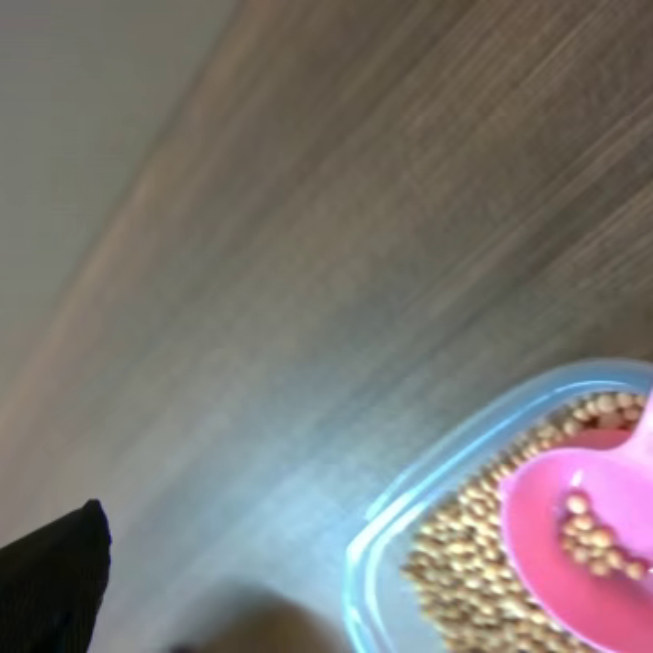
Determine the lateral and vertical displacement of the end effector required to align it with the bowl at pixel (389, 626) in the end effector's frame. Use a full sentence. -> In the end effector's frame, pointing the fingers straight at the bowl at pixel (389, 626) calls for a shift of 0.2 centimeters to the left and 13.4 centimeters down.
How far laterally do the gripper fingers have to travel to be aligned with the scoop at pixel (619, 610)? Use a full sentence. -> Lining my fingers up with the scoop at pixel (619, 610) takes a sideways move of 8.1 centimeters to the right.
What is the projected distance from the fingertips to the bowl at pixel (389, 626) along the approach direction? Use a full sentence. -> The gripper's remaining advance to be level with the bowl at pixel (389, 626) is 9.0 centimeters.
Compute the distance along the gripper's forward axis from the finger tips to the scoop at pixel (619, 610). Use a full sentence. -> In the gripper's forward direction, the gap from the tips to the scoop at pixel (619, 610) measures 7.7 centimeters.
